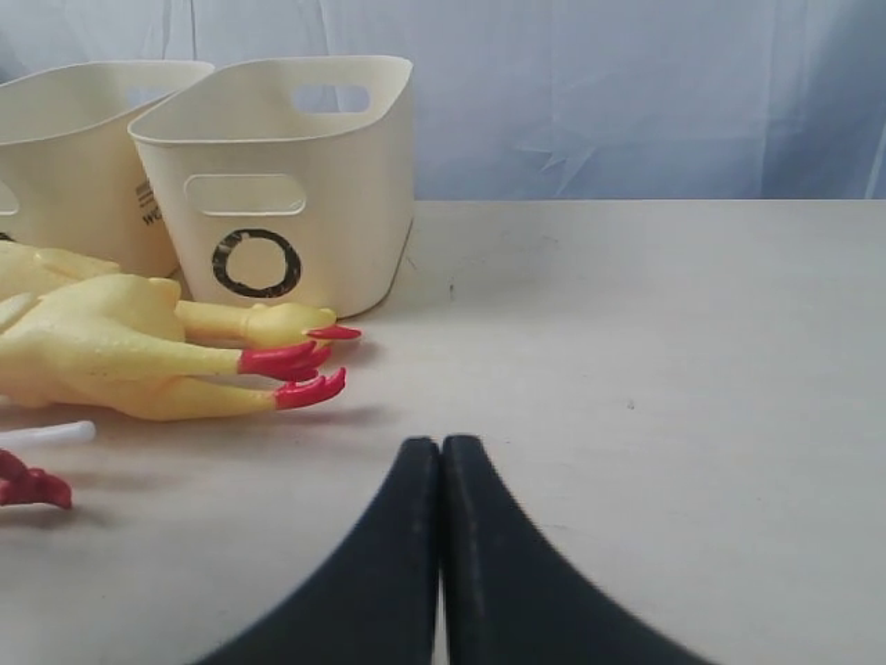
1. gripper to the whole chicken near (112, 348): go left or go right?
left
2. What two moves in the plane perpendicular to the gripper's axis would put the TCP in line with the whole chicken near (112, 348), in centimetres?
left by 17.6 centimetres; down by 8.3 centimetres
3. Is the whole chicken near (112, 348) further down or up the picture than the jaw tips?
up
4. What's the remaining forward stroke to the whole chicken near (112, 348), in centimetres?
about 24.5 centimetres
